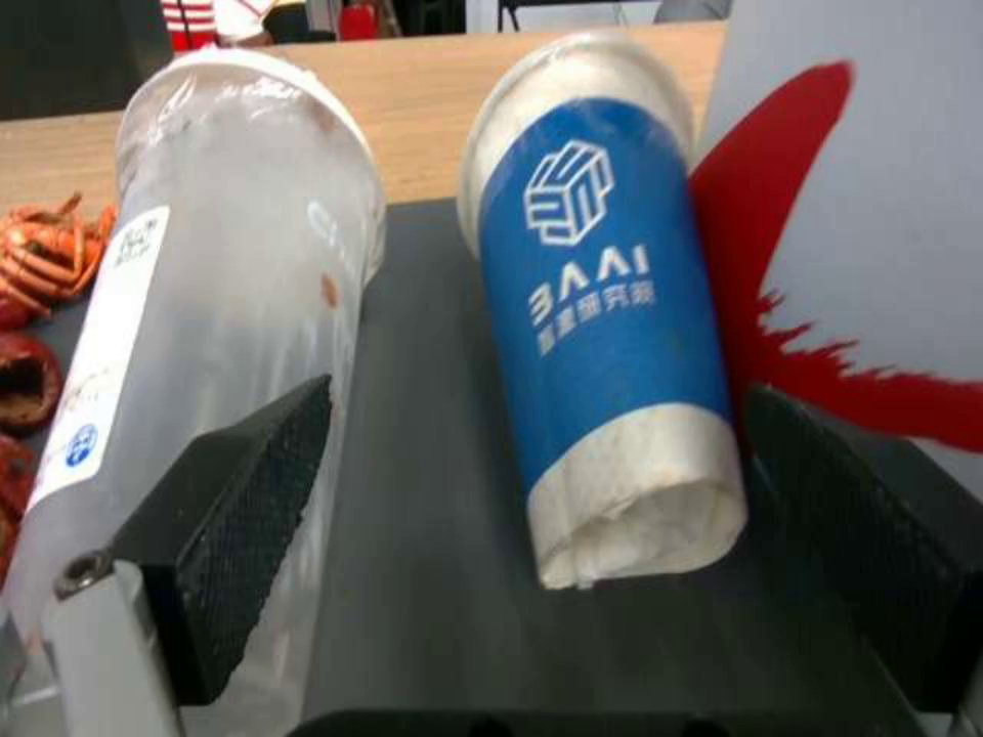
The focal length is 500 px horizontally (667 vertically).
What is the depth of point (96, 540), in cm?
9.2
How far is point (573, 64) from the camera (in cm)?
15.4
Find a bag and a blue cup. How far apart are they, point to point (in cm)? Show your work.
Bag: at (881, 205), depth ~ 10.8 cm
Blue cup: at (604, 306), depth ~ 12.8 cm
Difference across the image ~ 5.8 cm
Depth difference = 12.8 - 10.8 = 2.0 cm
Total distance = sqrt(difference across the image**2 + depth difference**2) = sqrt(5.8**2 + 2.0**2) = 6.1 cm
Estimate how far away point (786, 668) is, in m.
0.135
